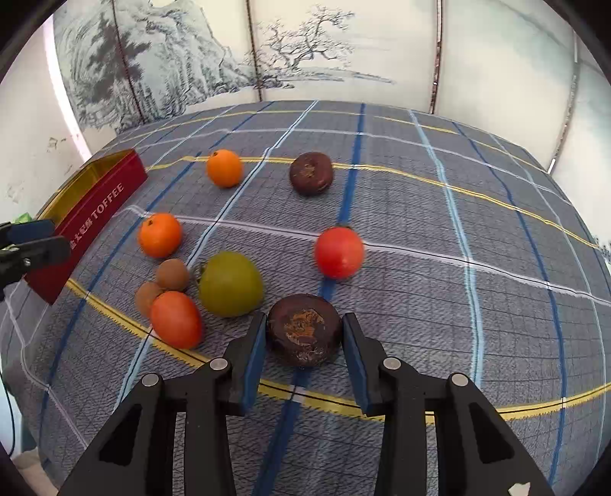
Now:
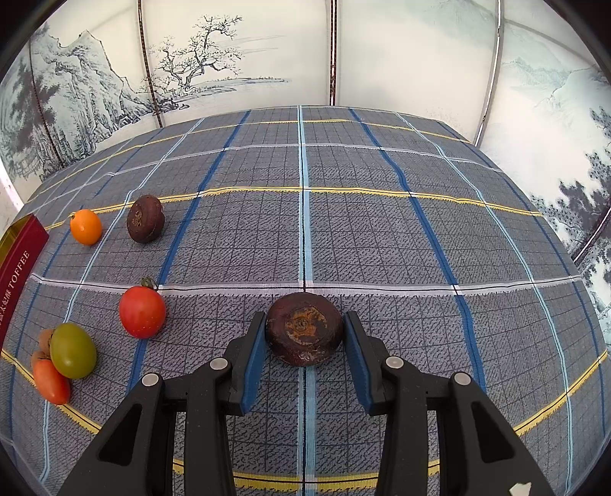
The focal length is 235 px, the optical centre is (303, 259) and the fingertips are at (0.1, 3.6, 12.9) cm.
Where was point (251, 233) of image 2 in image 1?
[417, 209]
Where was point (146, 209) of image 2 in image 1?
[320, 164]
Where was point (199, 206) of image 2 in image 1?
[359, 176]
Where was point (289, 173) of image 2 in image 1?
[429, 169]
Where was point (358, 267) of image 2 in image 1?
[495, 254]
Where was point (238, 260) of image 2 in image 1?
[412, 229]
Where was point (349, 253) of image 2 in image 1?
[488, 242]
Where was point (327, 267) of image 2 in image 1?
[478, 250]
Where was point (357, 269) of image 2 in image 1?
[494, 255]
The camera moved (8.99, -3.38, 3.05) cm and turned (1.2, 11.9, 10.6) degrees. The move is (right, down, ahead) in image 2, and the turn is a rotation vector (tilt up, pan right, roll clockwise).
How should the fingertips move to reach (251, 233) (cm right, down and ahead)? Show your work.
Match in image 1: (417, 209)
Lens distortion: too large to triangulate
Depth by eye ≈ 17.4 cm
Right of the camera ≈ -4.0 cm
Down from the camera ≈ -1.9 cm
Offset = (right, down, depth) − fingertips = (-4.0, -1.9, 17.4) − (0.1, 3.6, 12.9) = (-4.1, -5.5, 4.5) cm
Is that point where the fingertips would close? no
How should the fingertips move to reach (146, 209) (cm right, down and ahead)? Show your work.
Match in image 1: (320, 164)
Lens distortion: too large to triangulate
Depth by eye ≈ 15.9 cm
Right of the camera ≈ -13.0 cm
Down from the camera ≈ -4.1 cm
Offset = (right, down, depth) − fingertips = (-13.0, -4.1, 15.9) − (0.1, 3.6, 12.9) = (-13.1, -7.7, 3.0) cm
Is that point where the fingertips would close? no
